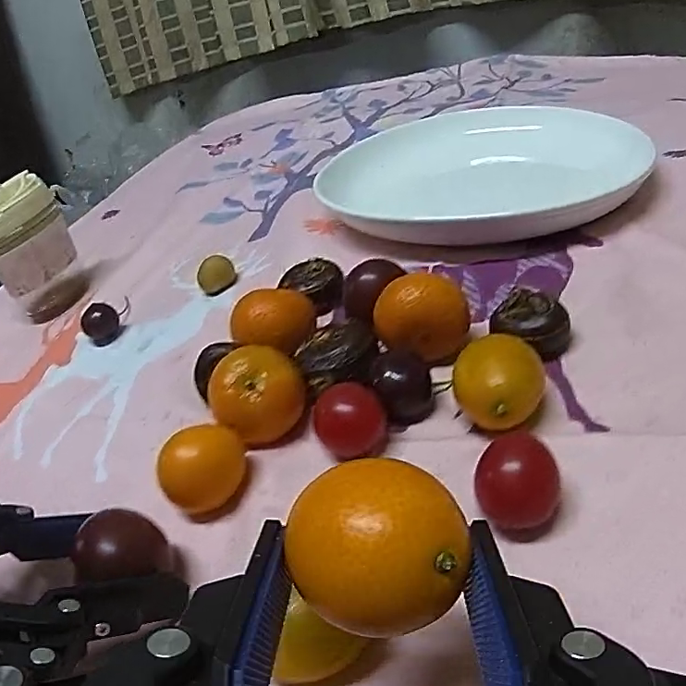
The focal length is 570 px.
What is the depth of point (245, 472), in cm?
24.1
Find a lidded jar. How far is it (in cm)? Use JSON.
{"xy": [29, 254], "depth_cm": 40.6}
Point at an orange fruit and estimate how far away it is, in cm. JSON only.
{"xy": [377, 547], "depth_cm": 10.3}
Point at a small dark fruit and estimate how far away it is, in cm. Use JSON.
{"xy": [100, 324], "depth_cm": 36.5}
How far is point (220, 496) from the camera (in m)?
0.221
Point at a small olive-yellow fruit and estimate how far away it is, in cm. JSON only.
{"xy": [215, 275], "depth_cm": 38.3}
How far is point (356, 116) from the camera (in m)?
0.644
